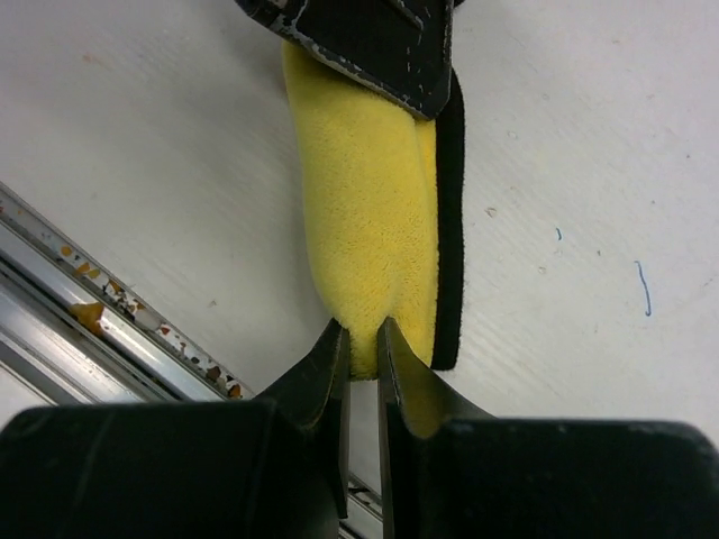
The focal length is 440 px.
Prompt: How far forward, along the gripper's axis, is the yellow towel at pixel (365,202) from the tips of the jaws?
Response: Roughly 25 millimeters.

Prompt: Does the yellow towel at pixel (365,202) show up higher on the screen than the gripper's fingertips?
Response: Yes.

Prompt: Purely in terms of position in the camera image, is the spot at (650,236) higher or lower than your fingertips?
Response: Higher.

